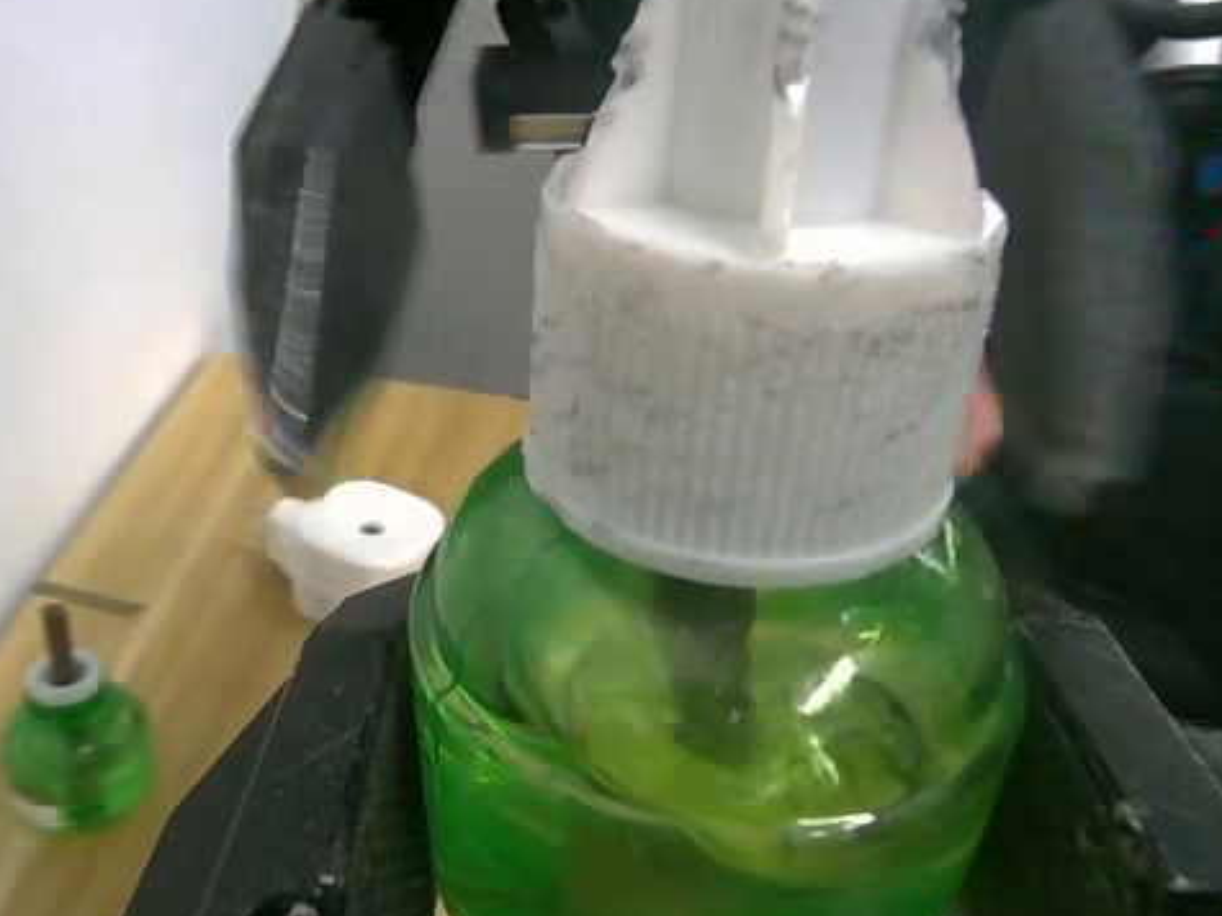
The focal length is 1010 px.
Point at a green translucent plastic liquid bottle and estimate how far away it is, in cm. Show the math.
Pixel: (708, 798)
Endpoints: (421, 728), (989, 811)
Apparent size = sqrt((989 - 421)**2 + (811 - 728)**2) = 574 px
Real size ~ 3.9 cm
Depth = focal length * real size / apparent size = 1010 * 3.9 / 574 = 6.9 cm
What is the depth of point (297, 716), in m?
0.070
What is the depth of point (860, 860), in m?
0.065
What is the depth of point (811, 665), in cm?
6.3
